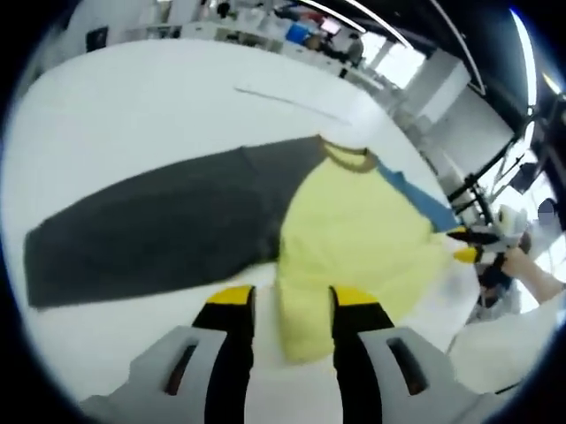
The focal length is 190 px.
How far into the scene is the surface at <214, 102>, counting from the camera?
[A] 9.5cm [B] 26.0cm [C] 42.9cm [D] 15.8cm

B

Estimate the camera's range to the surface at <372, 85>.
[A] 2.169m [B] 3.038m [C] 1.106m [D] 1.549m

A

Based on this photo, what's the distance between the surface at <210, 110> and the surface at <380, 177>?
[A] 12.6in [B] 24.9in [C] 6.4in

A

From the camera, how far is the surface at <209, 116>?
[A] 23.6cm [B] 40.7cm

A

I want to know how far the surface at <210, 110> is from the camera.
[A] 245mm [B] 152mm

A

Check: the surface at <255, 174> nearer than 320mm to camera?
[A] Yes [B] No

A

